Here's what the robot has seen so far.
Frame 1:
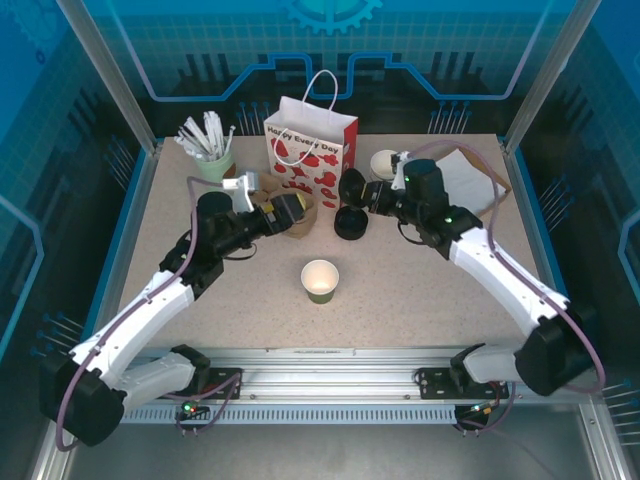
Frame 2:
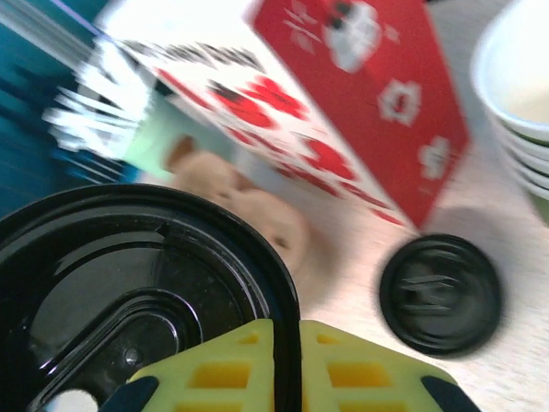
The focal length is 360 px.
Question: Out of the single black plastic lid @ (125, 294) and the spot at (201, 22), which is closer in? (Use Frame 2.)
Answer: the single black plastic lid @ (125, 294)

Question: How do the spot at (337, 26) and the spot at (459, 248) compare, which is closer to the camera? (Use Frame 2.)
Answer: the spot at (337, 26)

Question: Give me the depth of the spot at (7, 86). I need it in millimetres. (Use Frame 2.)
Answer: 635 mm

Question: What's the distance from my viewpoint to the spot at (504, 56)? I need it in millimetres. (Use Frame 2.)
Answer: 173 mm

